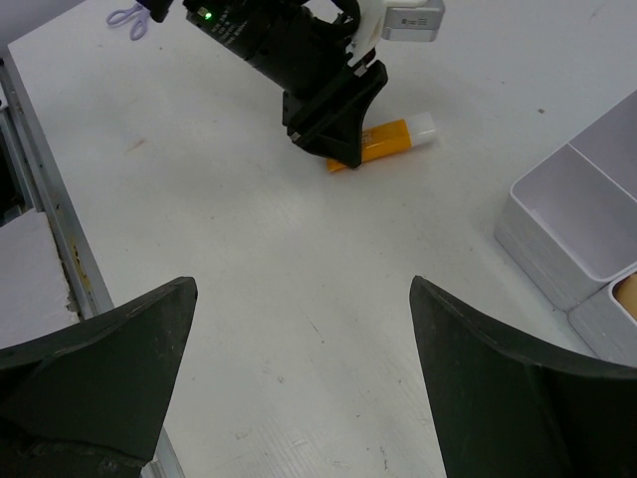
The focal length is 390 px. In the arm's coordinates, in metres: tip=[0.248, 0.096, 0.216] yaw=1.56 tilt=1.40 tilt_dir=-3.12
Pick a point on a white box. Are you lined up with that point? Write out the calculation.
White box: pixel (604, 324)
Spot straight below the gripper: (352, 381)
Error right in the picture: about 0.181 m
Error up in the picture: about 0.025 m
Picture right, in the arm's axes = (cos(yaw), sin(yaw)) = (cos(1.56), sin(1.56)) = (0.011, 1.000)
Picture up, in the arm's axes = (-sin(yaw), cos(yaw)) = (-1.000, 0.011)
Move = error right * picture right + error up * picture up = 0.181 * (0.011, 1.000) + 0.025 * (-1.000, 0.011) = (-0.023, 0.181) m
Target = tip + move = (0.248, 0.096) + (-0.023, 0.181) = (0.225, 0.277) m
Distance to move = sqrt((-0.023)^2 + 0.181^2) = 0.182 m
Lined up (within 0.02 m)? 0.182 >= 0.02, so no
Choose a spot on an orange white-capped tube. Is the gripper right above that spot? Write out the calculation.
Orange white-capped tube: pixel (390, 138)
Spot straight below the gripper: (352, 381)
Error right in the picture: about 0.051 m
Error up in the picture: about 0.235 m
Picture right, in the arm's axes = (cos(yaw), sin(yaw)) = (cos(1.56), sin(1.56)) = (0.011, 1.000)
Picture up, in the arm's axes = (-sin(yaw), cos(yaw)) = (-1.000, 0.011)
Move = error right * picture right + error up * picture up = 0.051 * (0.011, 1.000) + 0.235 * (-1.000, 0.011) = (-0.234, 0.054) m
Target = tip + move = (0.248, 0.096) + (-0.234, 0.054) = (0.014, 0.150) m
Distance to move = sqrt((-0.234)^2 + 0.054^2) = 0.240 m
Lined up (within 0.02 m)? 0.240 >= 0.02, so no
